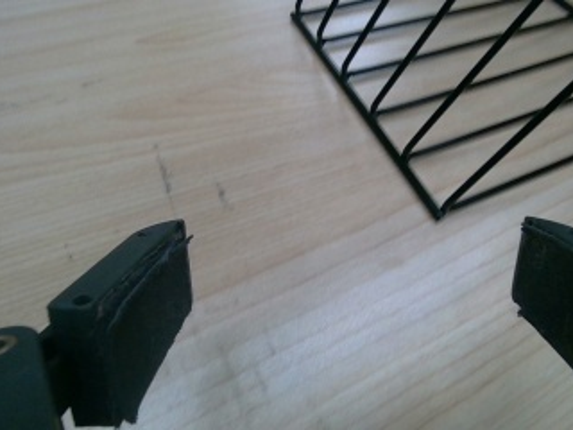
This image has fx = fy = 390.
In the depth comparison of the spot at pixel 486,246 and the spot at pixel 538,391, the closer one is the spot at pixel 538,391.
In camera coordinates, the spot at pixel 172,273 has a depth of 3.4 inches.
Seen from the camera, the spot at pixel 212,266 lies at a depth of 6.2 inches.
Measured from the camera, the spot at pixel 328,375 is 5.4 inches away.
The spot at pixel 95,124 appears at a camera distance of 7.7 inches.
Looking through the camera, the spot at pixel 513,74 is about 8.7 inches away.
